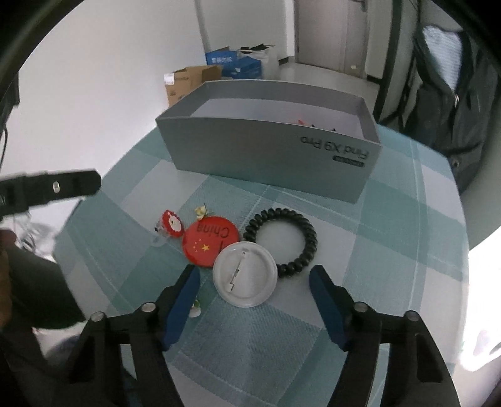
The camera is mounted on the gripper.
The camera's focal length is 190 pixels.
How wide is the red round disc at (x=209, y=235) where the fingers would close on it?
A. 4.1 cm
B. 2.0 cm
A. 4.1 cm
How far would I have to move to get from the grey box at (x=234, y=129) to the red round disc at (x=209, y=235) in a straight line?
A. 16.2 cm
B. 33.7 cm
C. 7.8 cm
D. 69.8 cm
C. 7.8 cm
